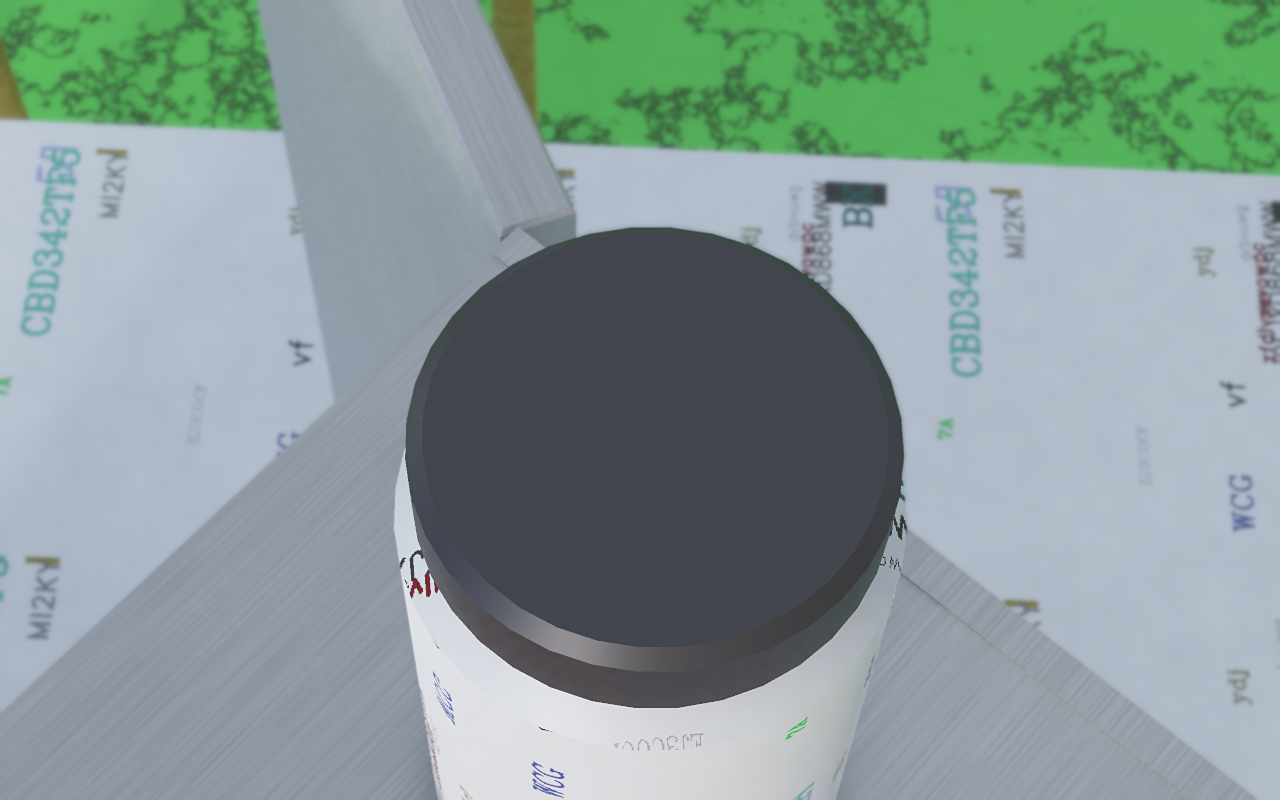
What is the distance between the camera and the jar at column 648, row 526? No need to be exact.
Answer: 266 millimetres
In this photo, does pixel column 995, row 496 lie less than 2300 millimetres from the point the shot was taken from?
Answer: Yes
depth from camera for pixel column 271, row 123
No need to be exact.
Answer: 1977 millimetres
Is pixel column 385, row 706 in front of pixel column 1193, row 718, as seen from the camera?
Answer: Yes
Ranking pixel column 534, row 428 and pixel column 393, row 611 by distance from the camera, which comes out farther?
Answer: Pixel column 393, row 611
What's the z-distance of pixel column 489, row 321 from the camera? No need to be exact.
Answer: 277 millimetres
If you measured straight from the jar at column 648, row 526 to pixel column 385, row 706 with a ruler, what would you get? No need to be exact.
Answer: 118 millimetres
